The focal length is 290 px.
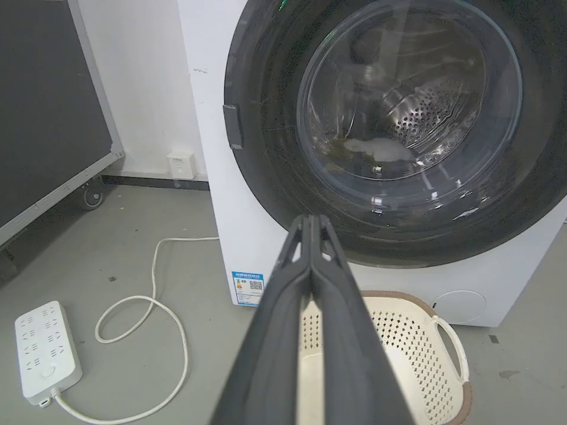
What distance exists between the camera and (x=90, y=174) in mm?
1047

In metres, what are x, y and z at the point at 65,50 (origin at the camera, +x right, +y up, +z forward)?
(-0.651, 0.485, 0.888)

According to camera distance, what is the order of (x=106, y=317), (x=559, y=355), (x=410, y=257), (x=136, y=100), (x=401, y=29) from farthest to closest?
(x=136, y=100), (x=106, y=317), (x=559, y=355), (x=410, y=257), (x=401, y=29)

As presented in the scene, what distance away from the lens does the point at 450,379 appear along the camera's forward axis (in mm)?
436

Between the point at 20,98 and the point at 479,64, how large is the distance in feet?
3.402

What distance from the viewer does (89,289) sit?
2.705ft

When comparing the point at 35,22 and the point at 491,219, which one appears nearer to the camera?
the point at 491,219

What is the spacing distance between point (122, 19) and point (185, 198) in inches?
24.42

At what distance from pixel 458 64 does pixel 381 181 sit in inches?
8.03

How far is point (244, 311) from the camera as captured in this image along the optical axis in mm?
721

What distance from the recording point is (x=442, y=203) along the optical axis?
1.431 ft

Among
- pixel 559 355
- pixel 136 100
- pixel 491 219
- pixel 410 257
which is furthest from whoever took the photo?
pixel 136 100

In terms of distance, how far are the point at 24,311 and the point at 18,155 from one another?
1.315ft

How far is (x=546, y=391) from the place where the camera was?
20.08 inches

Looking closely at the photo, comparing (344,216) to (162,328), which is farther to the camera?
(162,328)

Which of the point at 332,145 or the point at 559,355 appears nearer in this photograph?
the point at 332,145

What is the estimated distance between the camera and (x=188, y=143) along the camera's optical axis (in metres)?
1.122

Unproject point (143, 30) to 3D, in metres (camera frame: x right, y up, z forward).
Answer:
(-0.438, 0.568, 0.918)

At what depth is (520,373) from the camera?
0.544m

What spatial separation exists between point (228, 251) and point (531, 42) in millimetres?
573

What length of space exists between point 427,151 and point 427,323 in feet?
1.037

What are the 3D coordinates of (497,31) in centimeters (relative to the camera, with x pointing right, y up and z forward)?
(25.1, 21.5, 30.4)

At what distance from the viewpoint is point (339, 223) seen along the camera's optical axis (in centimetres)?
47.0
